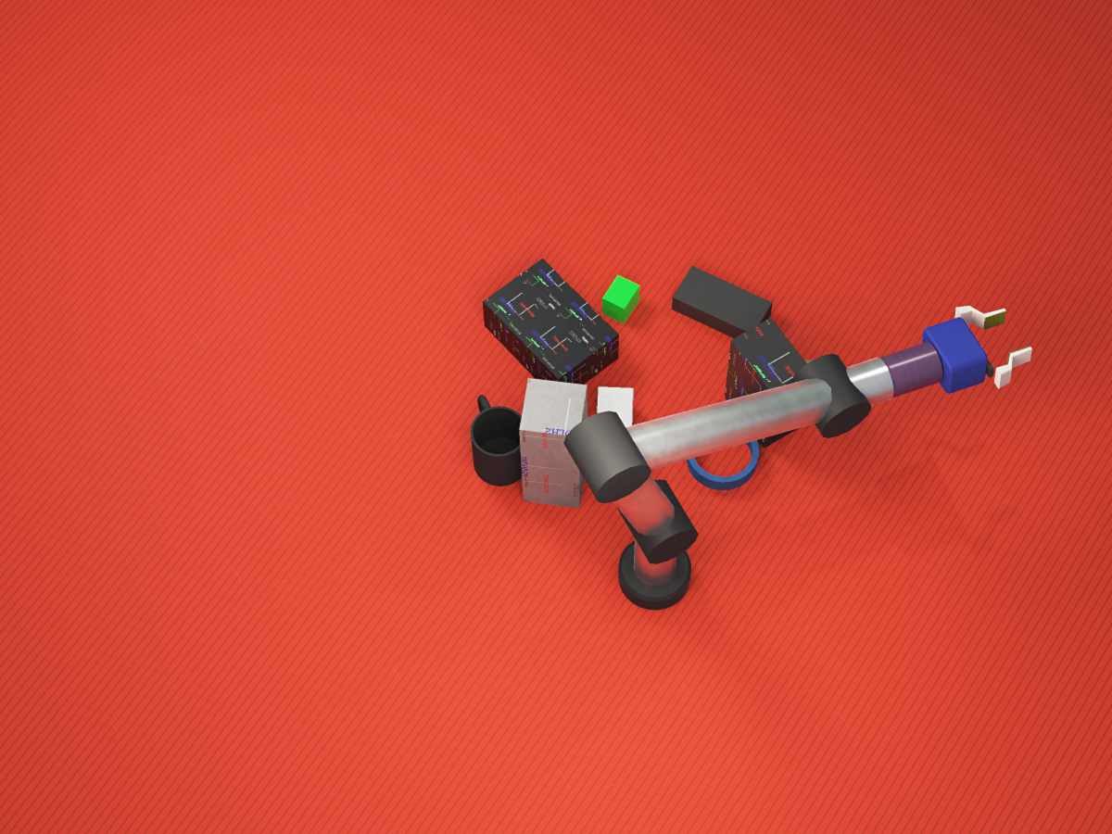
From this vantage point, how far off is the mug at (496, 444)? Use a full sentence.
=> From the viewpoint of this photo, the mug at (496, 444) is 296 centimetres away.
Checking: how far is the spot at (953, 1) from my camera right now? Use a full sentence.
=> The distance from the camera to the spot at (953, 1) is 329 centimetres.
At what distance from the camera does the box at (719, 303) appear? Use a full sentence.
=> By my estimate, the box at (719, 303) is 302 centimetres from the camera.
How far off is the spot at (481, 461) from whoever took this picture? Use a full sentence.
=> The spot at (481, 461) lies at roughly 289 centimetres from the camera.
